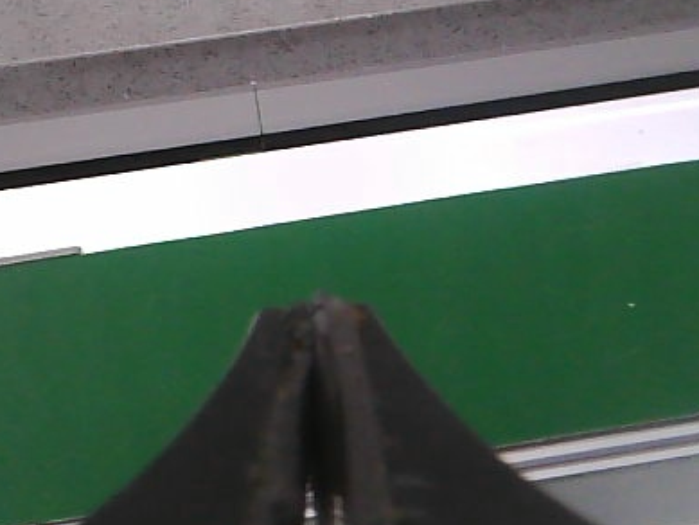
Q: Estimate depth: pixel (399, 365). I need it in cm. Roughly is fine.
A: 10 centimeters
Q: what depth is pixel (615, 240) at
I need it in cm. Roughly is fine.
A: 42 centimeters
Q: Work out how far pixel (94, 72) is from the camera's viewpoint. I need it in cm. Roughly is fine.
A: 55 centimeters
Q: Camera-to-pixel (336, 24) range in cm? Roughly is fine.
A: 55 centimeters
Q: Pixel (516, 506) or pixel (601, 141): which one is nearer the camera?
A: pixel (516, 506)
Q: Give the depth of pixel (586, 171) relative to the camera. I need it in cm. Roughly is fine.
A: 57 centimeters
